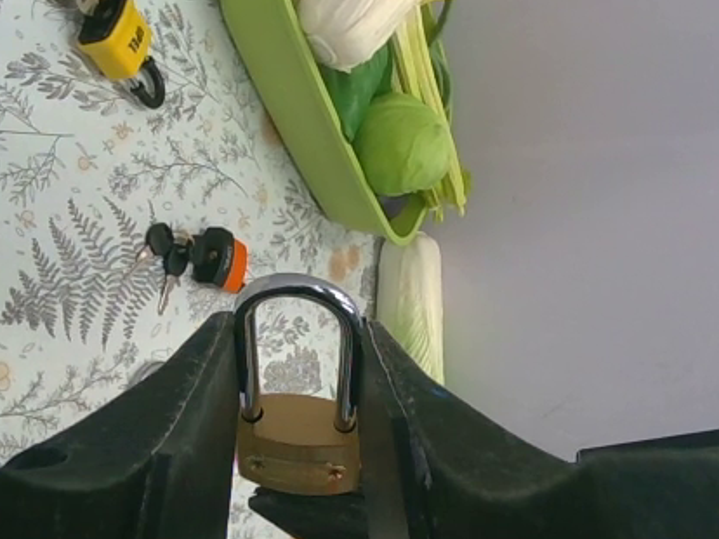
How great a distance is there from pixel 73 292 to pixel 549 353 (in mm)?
550

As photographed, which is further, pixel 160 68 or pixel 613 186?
pixel 613 186

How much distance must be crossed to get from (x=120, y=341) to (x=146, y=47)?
198mm

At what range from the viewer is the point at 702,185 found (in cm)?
72.7

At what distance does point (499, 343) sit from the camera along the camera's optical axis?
0.817 m

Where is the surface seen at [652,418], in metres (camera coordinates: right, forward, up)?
(0.307, 0.746, -0.156)

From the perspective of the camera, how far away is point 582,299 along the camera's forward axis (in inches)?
30.62

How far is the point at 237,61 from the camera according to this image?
0.573 metres

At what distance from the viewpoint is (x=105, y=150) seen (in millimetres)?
440

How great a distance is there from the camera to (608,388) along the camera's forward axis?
30.13 inches

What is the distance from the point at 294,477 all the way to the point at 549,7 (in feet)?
2.499

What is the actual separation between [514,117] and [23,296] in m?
0.603

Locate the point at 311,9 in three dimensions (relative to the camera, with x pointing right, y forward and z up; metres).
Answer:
(-0.036, 0.504, 0.195)

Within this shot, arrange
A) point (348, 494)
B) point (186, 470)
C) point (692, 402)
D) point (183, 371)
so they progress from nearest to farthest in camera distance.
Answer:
point (186, 470), point (183, 371), point (348, 494), point (692, 402)

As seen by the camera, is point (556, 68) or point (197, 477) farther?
point (556, 68)

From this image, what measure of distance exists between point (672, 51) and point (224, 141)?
1.627ft

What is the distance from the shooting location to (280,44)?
527 mm

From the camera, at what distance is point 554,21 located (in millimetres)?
792

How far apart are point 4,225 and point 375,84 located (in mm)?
352

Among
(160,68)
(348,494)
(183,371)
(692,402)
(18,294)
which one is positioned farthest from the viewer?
(692,402)

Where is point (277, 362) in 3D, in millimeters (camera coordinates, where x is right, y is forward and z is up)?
(-77, 631, -86)

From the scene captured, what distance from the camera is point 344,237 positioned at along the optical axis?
0.754 meters

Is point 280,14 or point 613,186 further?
point 613,186
